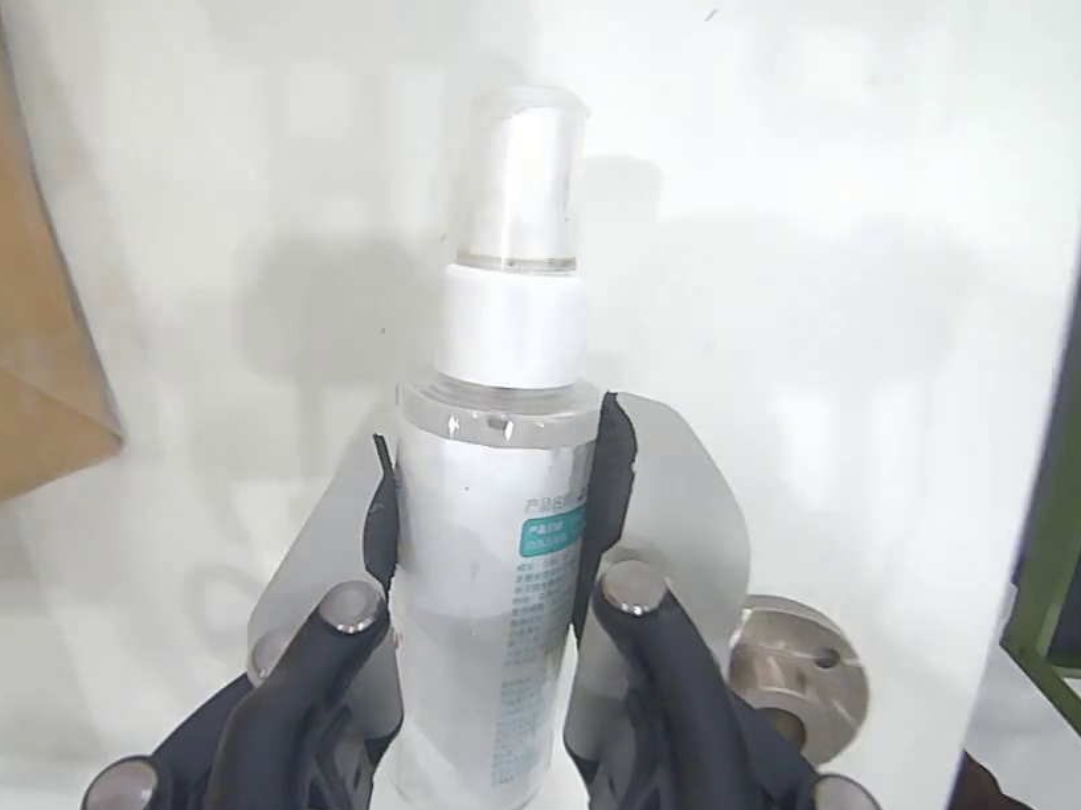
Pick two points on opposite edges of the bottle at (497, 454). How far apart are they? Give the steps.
Actual size: about 3.5 cm
Edge pixels: (398, 441), (589, 467)
Apparent size = sqrt((589 - 398)^2 + (467 - 441)^2) = 193 px
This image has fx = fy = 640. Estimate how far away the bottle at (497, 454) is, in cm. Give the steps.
Distance from the camera = focal length * actual size / apparent size = 640 * 3.5 / 193 = 11.6 cm
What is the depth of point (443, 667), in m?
0.127
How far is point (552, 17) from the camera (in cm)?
14.3
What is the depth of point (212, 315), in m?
0.189
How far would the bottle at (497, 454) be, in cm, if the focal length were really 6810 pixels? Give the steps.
Distance from the camera = focal length * actual size / apparent size = 6810 * 3.5 / 193 = 123.5 cm
